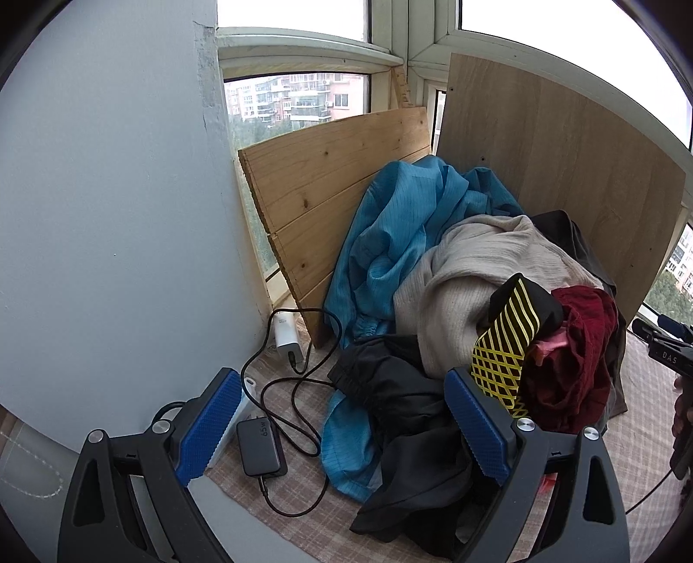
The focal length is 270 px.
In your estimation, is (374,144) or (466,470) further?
(374,144)

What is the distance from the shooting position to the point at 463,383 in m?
0.092

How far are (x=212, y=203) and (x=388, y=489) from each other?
0.954ft

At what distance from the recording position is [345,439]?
0.247 m

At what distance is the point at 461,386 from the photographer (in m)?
0.092

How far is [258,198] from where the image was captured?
0.220 metres

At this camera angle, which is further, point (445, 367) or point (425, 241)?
point (425, 241)

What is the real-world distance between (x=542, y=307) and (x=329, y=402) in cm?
23.1

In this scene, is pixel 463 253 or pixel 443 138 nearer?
pixel 463 253

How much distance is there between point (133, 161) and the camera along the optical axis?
0.135m

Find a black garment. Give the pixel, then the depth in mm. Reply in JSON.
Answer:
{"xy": [402, 416], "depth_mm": 207}

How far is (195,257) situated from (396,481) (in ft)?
0.833

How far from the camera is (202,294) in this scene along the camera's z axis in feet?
0.746

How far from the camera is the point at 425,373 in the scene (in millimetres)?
230

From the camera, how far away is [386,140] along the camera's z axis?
1.143 ft

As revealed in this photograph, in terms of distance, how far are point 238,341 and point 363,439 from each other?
179 millimetres

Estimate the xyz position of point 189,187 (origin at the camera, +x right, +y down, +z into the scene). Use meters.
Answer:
(-0.135, -0.091, 0.191)

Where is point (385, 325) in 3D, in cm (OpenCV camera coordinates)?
(4.9, 4.0, 30.9)
